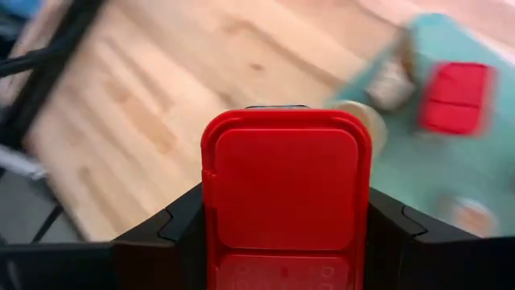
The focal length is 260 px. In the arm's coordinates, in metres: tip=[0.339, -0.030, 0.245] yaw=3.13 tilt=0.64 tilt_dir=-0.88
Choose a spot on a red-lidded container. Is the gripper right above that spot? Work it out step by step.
Red-lidded container: pixel (286, 189)
Where the gripper would land: (281, 188)
Error right in the picture ≈ 0.014 m
Error up in the picture ≈ 0.001 m
Picture right, in the arm's axes = (cos(yaw), sin(yaw)) = (cos(3.13), sin(3.13)) = (-1.000, 0.012)
Picture up, in the arm's axes = (-sin(yaw), cos(yaw)) = (-0.012, -1.000)
Move = error right * picture right + error up * picture up = 0.014 * (-1.000, 0.012) + 0.001 * (-0.012, -1.000) = (-0.014, -0.001) m
New position = tip + move = (0.339, -0.030) + (-0.014, -0.001) = (0.325, -0.031) m
Distance to move = sqrt((-0.014)^2 + (-0.001)^2) = 0.014 m
Lined up (within 0.02 m)? 0.014 < 0.02, so yes
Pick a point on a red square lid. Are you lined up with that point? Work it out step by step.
Red square lid: pixel (211, 200)
Where the gripper would land: (281, 188)
Error right in the picture ≈ -0.007 m
Error up in the picture ≈ -0.002 m
Picture right, in the arm's axes = (cos(yaw), sin(yaw)) = (cos(3.13), sin(3.13)) = (-1.000, 0.012)
Picture up, in the arm's axes = (-sin(yaw), cos(yaw)) = (-0.012, -1.000)
Move = error right * picture right + error up * picture up = -0.007 * (-1.000, 0.012) + (-0.002) * (-0.012, -1.000) = (0.007, 0.002) m
New position = tip + move = (0.339, -0.030) + (0.007, 0.002) = (0.346, -0.028) m
Distance to move = sqrt(0.007^2 + 0.002^2) = 0.007 m
Lined up (within 0.02 m)? 0.007 < 0.02, so yes
